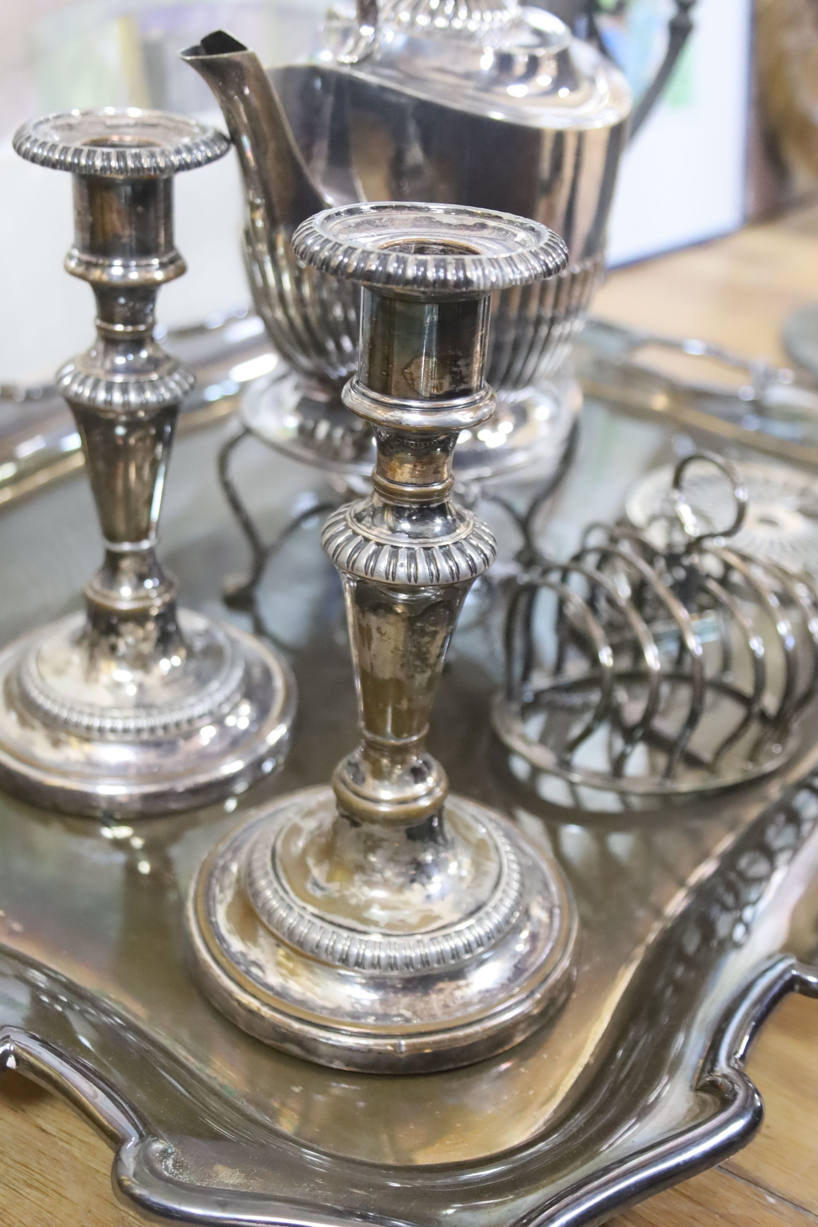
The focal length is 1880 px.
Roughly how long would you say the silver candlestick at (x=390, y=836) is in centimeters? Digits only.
28.9
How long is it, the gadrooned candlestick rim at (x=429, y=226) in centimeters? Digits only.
8.1
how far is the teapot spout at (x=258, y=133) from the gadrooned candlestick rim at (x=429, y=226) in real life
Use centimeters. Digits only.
15.0
